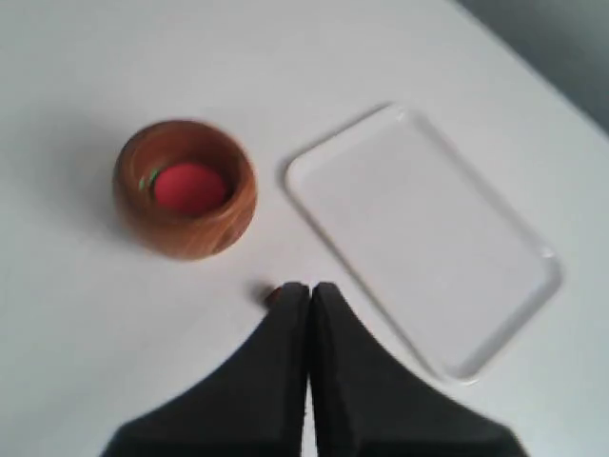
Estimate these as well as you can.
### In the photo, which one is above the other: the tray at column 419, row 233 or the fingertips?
the tray at column 419, row 233

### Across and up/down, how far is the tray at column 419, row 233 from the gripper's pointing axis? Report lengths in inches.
right by 4.8 in and down by 4.8 in

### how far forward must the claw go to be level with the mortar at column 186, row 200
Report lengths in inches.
9.0 in

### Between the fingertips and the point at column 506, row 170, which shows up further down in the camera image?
the fingertips

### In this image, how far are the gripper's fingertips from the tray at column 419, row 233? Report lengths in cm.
38.8 cm

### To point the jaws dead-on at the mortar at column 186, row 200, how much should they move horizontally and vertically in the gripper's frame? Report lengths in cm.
left by 8.6 cm and down by 4.1 cm

